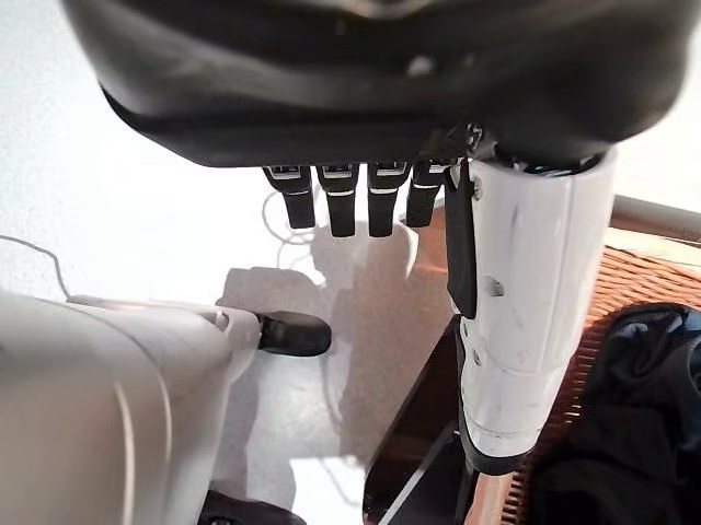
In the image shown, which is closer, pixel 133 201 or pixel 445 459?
pixel 445 459

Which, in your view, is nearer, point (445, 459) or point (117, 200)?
point (445, 459)

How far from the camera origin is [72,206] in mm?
490

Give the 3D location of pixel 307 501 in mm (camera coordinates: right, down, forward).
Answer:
(-75, 337, 486)

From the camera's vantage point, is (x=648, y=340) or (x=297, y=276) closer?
(x=648, y=340)

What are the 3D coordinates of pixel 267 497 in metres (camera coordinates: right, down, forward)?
(-0.129, 0.328, 0.481)

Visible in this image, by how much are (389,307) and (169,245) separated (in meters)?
0.328

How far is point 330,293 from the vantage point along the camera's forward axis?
51.6cm

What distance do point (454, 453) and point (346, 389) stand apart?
26.0 cm

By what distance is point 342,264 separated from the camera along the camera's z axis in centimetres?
52.4

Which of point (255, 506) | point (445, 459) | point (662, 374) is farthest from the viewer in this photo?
point (255, 506)

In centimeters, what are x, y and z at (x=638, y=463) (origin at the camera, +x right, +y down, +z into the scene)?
(14.7, 11.0, 18.7)

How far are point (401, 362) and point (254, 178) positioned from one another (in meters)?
0.347

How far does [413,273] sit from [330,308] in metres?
0.137

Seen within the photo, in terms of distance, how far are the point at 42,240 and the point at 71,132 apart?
157mm

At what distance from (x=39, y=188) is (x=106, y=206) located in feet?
0.309

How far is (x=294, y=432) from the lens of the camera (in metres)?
0.490

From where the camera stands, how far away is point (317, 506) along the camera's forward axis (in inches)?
19.15

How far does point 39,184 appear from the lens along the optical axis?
0.488 metres

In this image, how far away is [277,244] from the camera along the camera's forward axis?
1.688 ft

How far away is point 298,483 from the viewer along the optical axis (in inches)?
19.13

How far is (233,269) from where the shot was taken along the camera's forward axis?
503 mm

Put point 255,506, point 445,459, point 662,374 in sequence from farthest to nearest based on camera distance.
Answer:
point 255,506 → point 445,459 → point 662,374
